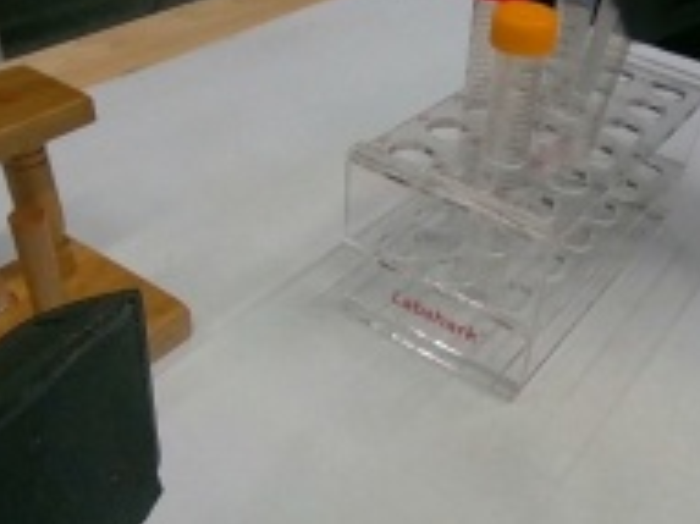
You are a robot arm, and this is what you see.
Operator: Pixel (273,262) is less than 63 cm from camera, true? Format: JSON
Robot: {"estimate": true}
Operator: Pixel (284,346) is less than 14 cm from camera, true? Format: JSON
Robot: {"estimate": false}
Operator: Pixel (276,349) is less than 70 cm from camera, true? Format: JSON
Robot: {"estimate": true}
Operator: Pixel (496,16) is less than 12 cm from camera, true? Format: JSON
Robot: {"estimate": false}
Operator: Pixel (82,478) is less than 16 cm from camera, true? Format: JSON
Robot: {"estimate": true}
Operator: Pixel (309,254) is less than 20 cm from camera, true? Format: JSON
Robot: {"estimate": false}
